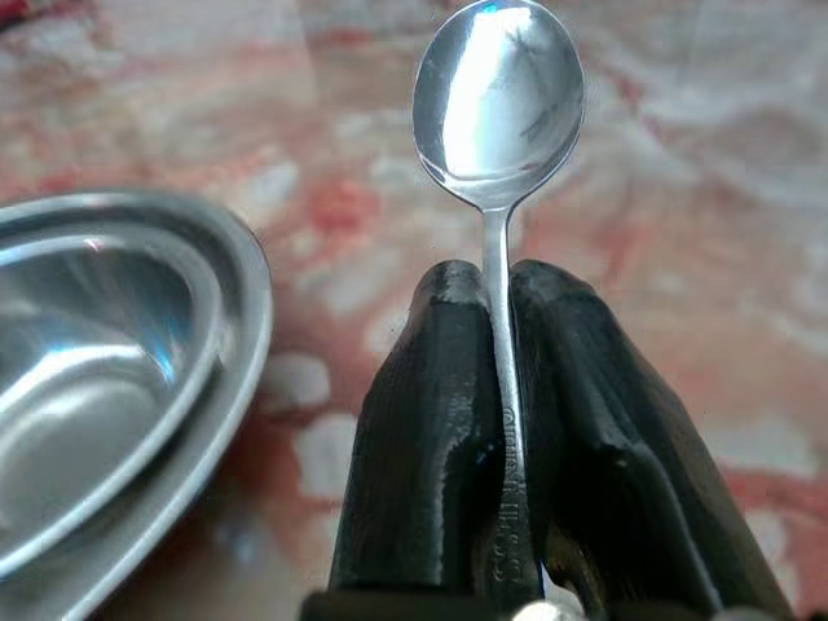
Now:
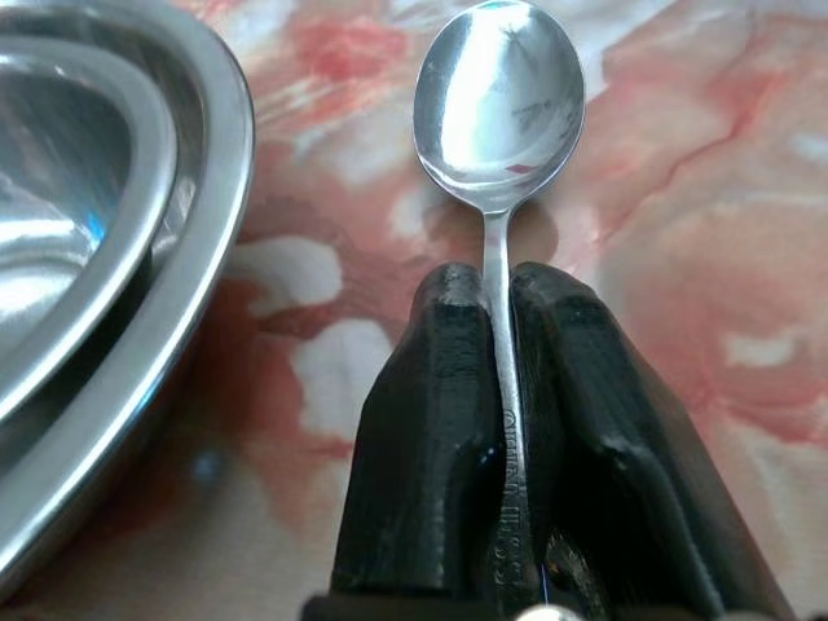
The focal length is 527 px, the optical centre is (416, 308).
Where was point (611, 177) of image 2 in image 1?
hidden
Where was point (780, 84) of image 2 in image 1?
[663, 238]
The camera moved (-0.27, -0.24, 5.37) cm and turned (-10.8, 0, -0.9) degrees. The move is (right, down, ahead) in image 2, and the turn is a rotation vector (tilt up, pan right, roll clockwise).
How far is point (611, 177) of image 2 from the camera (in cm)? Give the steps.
Match in image 1: hidden, so can't triangulate
Depth by eye: about 12.7 cm
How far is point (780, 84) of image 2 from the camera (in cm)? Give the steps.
Match in image 1: (663, 238)
Lens distortion: small
Corrected for the turn = (663, 238) rotated by (10.8, 0, 0.9) degrees = (676, 137)
Shift in x = 676 - 780 = -104 px
Pixels from centre = 676 - 416 = 260 px
Depth = (focal length * move right - pixels from centre * move ahead) / shift = (527 * (-0.27) - 260 * 5.37) / (-104) = (-142.29 - 1396.2) / (-104) = -1538.49 / (-104) = 14.8 cm
